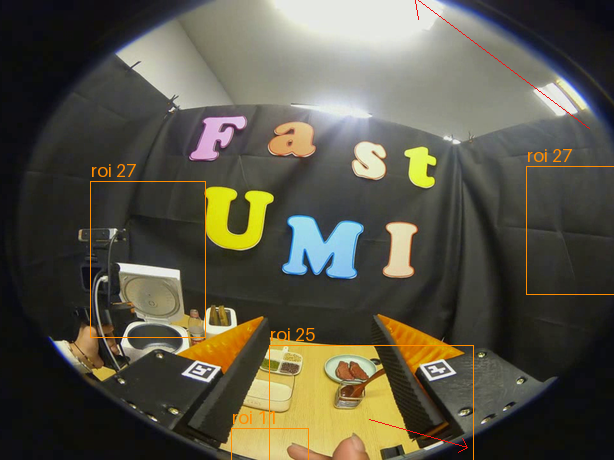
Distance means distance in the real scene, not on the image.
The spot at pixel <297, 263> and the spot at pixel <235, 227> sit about 32.7 cm from each other.
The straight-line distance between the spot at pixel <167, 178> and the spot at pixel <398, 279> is 129.6 cm.
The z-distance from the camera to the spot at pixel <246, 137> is 90.7 cm.
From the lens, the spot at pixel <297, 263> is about 88.7 cm away.
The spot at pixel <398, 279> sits 88.7 cm from the camera.
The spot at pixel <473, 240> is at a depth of 75.7 cm.
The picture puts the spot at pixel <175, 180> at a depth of 84.7 cm.
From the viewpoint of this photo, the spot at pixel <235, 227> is 87.4 cm away.
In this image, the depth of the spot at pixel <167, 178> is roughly 84.2 cm.
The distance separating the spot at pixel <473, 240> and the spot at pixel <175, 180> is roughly 151.1 cm.
